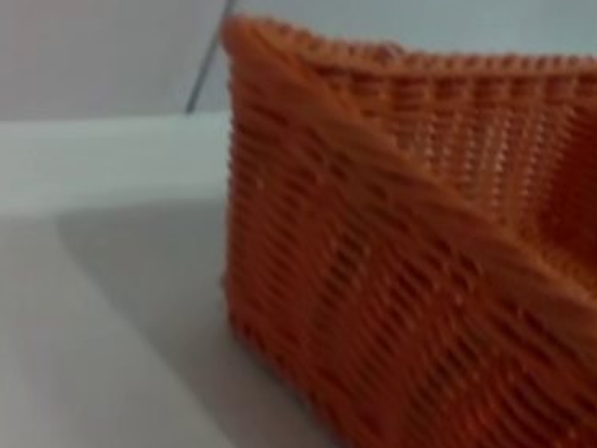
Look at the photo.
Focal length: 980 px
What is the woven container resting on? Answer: A pale, plain surface
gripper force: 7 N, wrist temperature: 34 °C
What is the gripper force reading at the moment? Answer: 7 N
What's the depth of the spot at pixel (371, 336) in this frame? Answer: 265 millimeters
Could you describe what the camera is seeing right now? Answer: An orange-red woven basket fills the right side of the view, with a braided rim and an open top. It rests on a plain pale surface and casts a soft shadow to its left. The picture is a bit blurry, and the background is light grey with a thin dark line.
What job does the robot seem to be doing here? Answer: It isn't clear from this view, though the camera is close to a basket, so the task may involve it.
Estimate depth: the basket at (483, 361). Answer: 232 millimeters
